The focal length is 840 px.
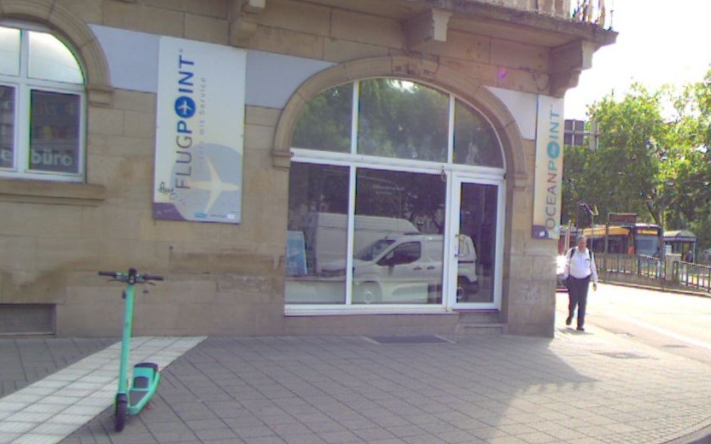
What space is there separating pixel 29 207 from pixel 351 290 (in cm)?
442

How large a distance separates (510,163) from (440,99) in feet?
4.84

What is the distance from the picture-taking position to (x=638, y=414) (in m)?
7.27

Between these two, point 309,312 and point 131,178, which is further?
point 309,312

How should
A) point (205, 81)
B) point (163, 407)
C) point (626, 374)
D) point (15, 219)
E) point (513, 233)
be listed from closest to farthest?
point (163, 407)
point (626, 374)
point (15, 219)
point (205, 81)
point (513, 233)

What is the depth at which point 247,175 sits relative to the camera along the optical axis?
11.5m

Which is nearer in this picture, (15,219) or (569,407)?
(569,407)

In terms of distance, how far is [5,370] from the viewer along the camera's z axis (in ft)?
27.0

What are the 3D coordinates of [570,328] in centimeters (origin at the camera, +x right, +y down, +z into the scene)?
(392, 186, 1485)

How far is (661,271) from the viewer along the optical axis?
121 ft

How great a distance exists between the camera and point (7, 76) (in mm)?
10621

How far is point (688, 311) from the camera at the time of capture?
2071 centimetres

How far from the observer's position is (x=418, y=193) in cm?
2200

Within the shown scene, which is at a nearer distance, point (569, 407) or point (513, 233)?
point (569, 407)

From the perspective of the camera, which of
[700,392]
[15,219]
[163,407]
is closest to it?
[163,407]

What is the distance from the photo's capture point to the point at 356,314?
12.1 metres

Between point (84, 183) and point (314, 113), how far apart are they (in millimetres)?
3210

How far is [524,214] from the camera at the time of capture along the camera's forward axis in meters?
13.3

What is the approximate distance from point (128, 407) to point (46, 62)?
550cm

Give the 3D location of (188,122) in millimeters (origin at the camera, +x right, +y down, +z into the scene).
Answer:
(-2075, -1202, 11158)

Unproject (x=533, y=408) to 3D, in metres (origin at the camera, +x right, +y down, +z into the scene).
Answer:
(1.62, 1.62, 7.40)

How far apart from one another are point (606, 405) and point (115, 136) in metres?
6.69

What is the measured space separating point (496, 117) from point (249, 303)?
4.73 metres
